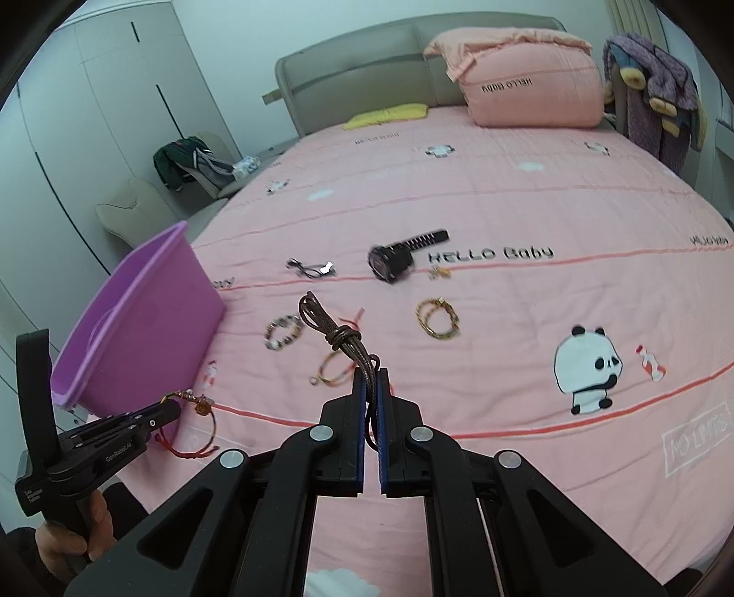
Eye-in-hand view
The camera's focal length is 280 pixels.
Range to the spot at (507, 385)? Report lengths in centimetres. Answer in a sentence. The z-distance from the camera to the spot at (507, 385) is 25.2 cm.
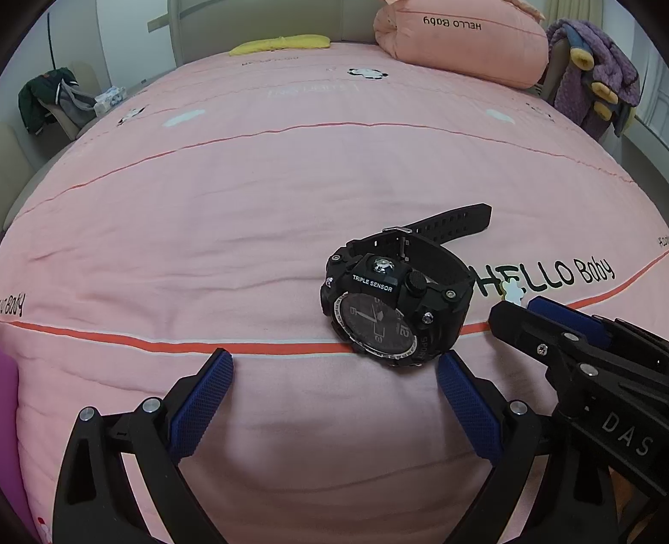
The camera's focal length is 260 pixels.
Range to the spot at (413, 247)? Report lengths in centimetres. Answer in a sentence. The z-distance from the camera to the spot at (413, 247) is 13.7 cm.
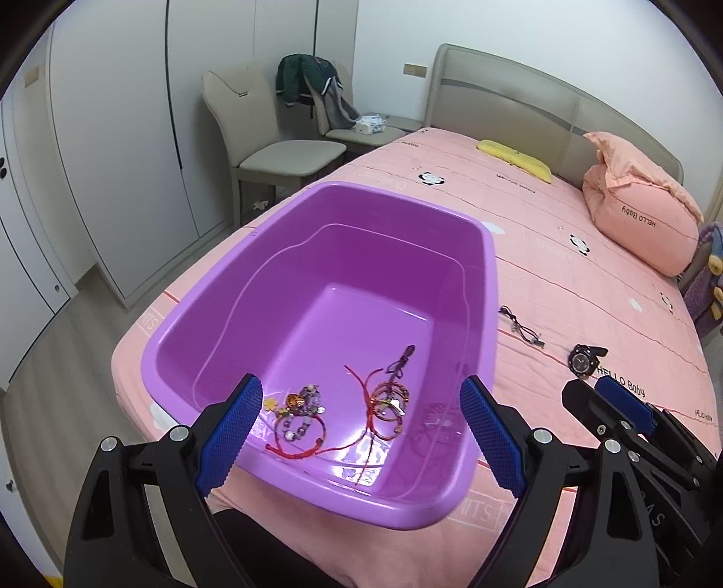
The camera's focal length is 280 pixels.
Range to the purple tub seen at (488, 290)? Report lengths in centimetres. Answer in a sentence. The z-distance from the camera to the purple tub seen at (488, 290) is 24.8 cm.
